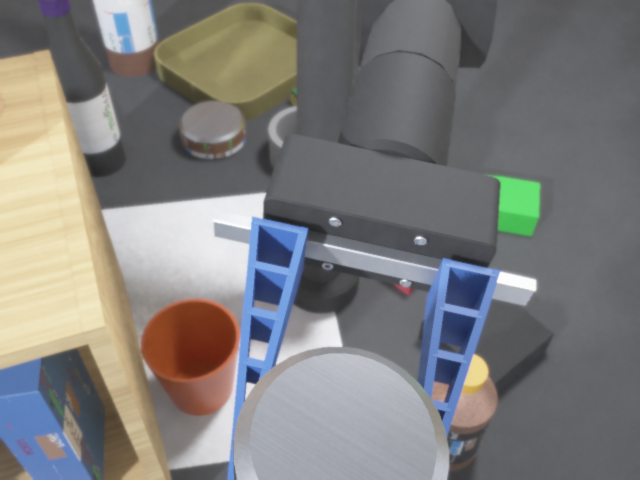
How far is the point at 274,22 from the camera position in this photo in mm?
1081

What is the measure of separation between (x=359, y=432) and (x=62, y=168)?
1.149 ft

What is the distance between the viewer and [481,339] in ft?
2.203

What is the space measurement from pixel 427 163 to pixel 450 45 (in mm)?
85

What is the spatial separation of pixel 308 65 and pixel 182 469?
370mm

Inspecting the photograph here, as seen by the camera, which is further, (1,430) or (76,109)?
(76,109)

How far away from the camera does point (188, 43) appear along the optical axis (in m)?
1.044

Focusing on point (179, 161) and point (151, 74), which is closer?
point (179, 161)

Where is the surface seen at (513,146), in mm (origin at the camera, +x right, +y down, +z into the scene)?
(258, -124, 910)

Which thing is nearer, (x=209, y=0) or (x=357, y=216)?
(x=357, y=216)

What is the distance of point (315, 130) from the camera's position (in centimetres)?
58.2

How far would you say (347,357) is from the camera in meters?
0.177

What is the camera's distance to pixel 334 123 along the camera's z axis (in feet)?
1.899

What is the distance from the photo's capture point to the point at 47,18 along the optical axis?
714 mm

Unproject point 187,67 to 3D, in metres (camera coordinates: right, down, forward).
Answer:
(-0.196, -0.256, 1.014)

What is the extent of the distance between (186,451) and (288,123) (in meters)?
0.440

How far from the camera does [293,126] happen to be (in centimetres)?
89.5

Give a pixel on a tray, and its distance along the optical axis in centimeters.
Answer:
(233, 59), 102.9 centimeters

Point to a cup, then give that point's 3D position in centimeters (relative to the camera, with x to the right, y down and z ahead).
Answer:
[193,353], at (-12.4, 11.2, 67.2)
